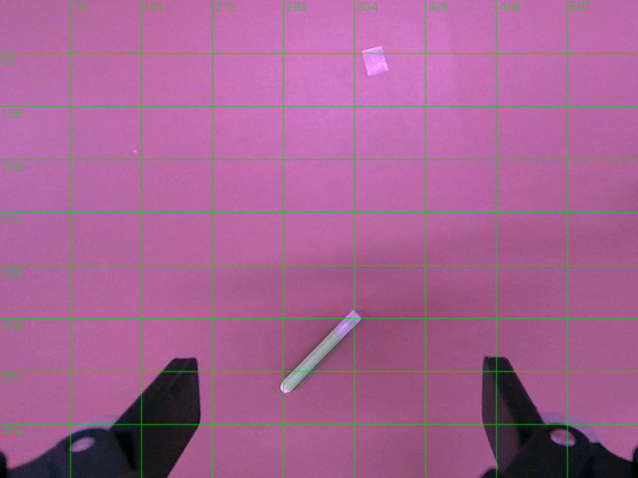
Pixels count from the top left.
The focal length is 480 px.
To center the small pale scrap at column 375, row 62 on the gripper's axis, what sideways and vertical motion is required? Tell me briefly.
13 mm to the right and 170 mm up.
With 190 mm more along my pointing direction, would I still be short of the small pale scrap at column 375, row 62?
yep
